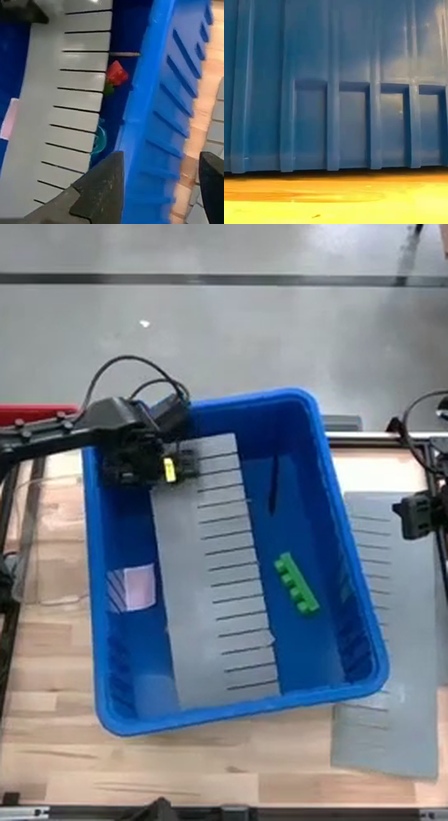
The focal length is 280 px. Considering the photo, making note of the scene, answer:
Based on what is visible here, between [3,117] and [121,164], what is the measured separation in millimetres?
482

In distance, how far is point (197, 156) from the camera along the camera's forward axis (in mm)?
386

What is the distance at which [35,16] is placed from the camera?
42.1 centimetres

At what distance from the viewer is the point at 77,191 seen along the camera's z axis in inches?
2.81

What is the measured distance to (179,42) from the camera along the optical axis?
0.886 feet

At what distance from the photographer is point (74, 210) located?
0.062 m

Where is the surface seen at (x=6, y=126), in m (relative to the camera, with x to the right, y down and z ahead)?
(-0.196, 0.026, 0.531)

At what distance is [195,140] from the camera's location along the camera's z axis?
39.5cm

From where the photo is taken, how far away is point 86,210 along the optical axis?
0.202 feet

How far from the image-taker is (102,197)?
68mm

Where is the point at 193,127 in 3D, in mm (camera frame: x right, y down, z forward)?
(122, 24, 402)

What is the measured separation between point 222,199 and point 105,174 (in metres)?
0.036

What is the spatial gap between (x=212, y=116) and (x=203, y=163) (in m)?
0.318

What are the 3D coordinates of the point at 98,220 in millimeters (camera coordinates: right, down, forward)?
(-3, 26, 65)

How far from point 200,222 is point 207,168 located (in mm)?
303

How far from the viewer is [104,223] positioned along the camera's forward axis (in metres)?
0.071
